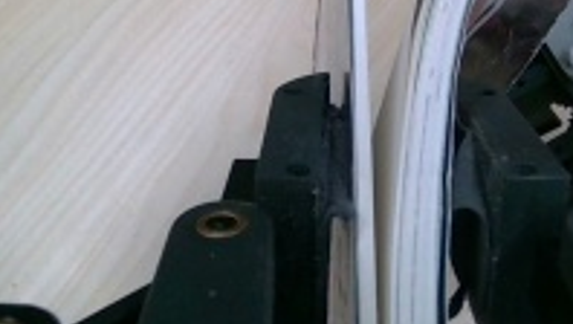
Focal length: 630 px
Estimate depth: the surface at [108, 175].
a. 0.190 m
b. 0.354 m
b.
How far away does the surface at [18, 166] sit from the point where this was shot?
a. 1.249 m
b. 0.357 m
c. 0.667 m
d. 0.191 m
b.
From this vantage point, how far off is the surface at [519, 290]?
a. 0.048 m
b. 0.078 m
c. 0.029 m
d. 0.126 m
b.
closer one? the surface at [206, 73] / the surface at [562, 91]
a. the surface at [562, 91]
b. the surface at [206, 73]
a.
